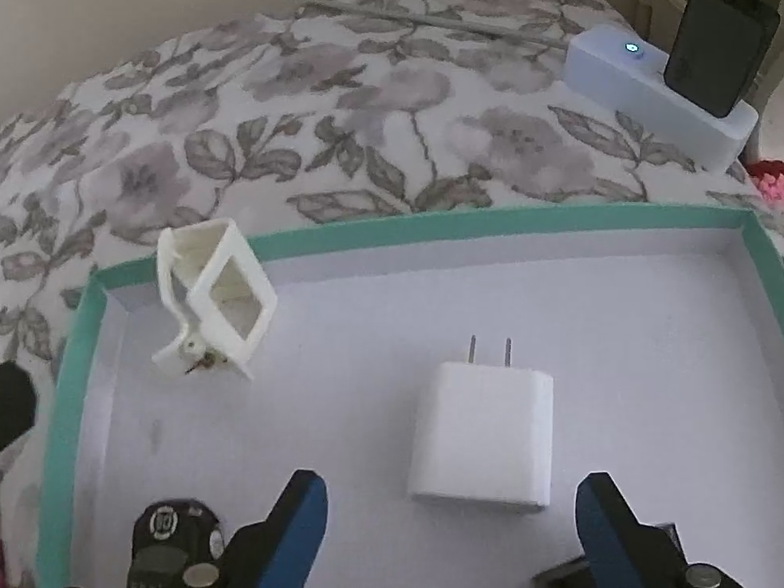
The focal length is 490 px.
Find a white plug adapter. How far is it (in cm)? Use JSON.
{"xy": [482, 439], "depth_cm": 14.2}
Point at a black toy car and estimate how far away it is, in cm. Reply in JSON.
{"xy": [167, 546], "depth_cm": 13.4}
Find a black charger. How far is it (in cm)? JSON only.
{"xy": [718, 48], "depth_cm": 18.0}
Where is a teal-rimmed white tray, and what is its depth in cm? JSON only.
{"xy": [518, 229], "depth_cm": 18.7}
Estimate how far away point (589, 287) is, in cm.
19.6
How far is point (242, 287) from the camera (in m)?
0.173
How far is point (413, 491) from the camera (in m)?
0.139
